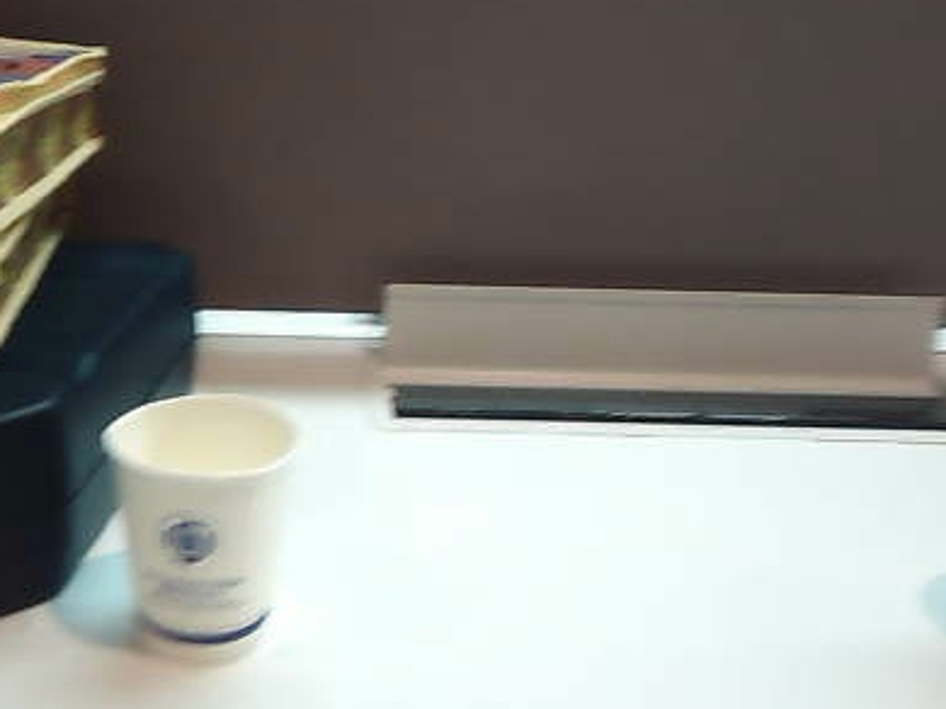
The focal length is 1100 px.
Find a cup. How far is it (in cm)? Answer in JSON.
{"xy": [212, 501], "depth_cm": 39.1}
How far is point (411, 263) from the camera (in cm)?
75.0
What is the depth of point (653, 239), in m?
0.75
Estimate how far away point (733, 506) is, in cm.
56.4
